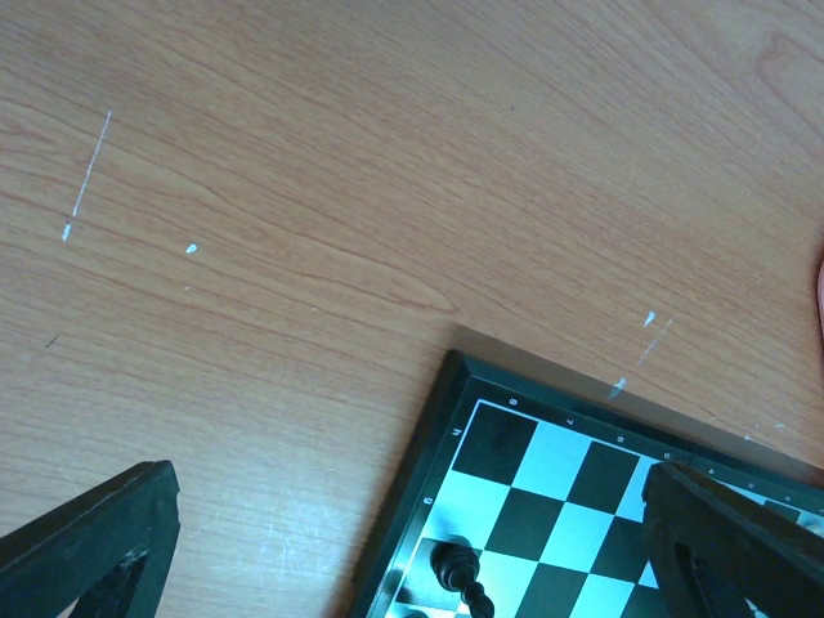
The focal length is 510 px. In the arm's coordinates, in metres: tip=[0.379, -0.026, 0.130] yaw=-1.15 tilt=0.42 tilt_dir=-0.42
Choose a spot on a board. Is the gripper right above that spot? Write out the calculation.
Board: pixel (522, 470)
Going straight down, the gripper lands at: (320, 353)
Offset right in the picture ≈ 0.086 m
Offset up in the picture ≈ -0.056 m
Picture right, in the arm's axes = (cos(yaw), sin(yaw)) = (cos(-1.15), sin(-1.15)) = (0.408, -0.913)
Picture up, in the arm's axes = (-sin(yaw), cos(yaw)) = (0.913, 0.408)
Move = offset right × picture right + offset up × picture up = 0.086 × (0.408, -0.913) + (-0.056) × (0.913, 0.408) = (-0.016, -0.101) m
New position = tip + move = (0.379, -0.026) + (-0.016, -0.101) = (0.363, -0.127) m
Length of the move = √((-0.016)² + (-0.101)²) = 0.102 m
Lined up (within 0.02 m)? 0.102 ≥ 0.02, so no
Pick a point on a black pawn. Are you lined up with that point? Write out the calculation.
Black pawn: pixel (456, 565)
Going straight down, the gripper lands at: (320, 353)
Offset right in the picture ≈ 0.052 m
Offset up in the picture ≈ -0.092 m
Picture right, in the arm's axes = (cos(yaw), sin(yaw)) = (cos(-1.15), sin(-1.15)) = (0.408, -0.913)
Picture up, in the arm's axes = (-sin(yaw), cos(yaw)) = (0.913, 0.408)
Move = offset right × picture right + offset up × picture up = 0.052 × (0.408, -0.913) + (-0.092) × (0.913, 0.408) = (-0.063, -0.085) m
New position = tip + move = (0.379, -0.026) + (-0.063, -0.085) = (0.316, -0.111) m
Length of the move = √((-0.063)² + (-0.085)²) = 0.106 m
Lined up (within 0.02 m)? 0.106 ≥ 0.02, so no
